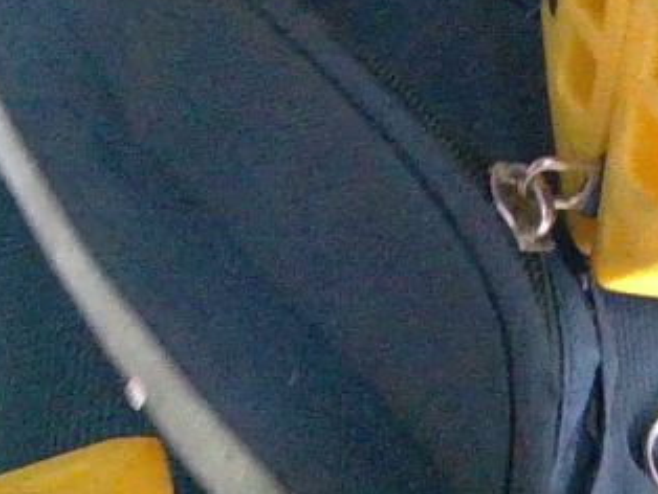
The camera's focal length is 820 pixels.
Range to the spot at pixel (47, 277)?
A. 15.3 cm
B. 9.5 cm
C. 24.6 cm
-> A. 15.3 cm
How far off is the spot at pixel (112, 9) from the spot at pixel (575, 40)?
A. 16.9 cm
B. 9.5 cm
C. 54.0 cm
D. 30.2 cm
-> B. 9.5 cm
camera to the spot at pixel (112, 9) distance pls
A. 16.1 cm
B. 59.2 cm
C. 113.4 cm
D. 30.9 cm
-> A. 16.1 cm
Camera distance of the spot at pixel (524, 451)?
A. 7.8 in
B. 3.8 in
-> B. 3.8 in
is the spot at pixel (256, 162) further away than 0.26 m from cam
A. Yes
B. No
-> B. No
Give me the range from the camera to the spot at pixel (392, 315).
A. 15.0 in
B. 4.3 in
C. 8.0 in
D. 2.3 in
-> B. 4.3 in
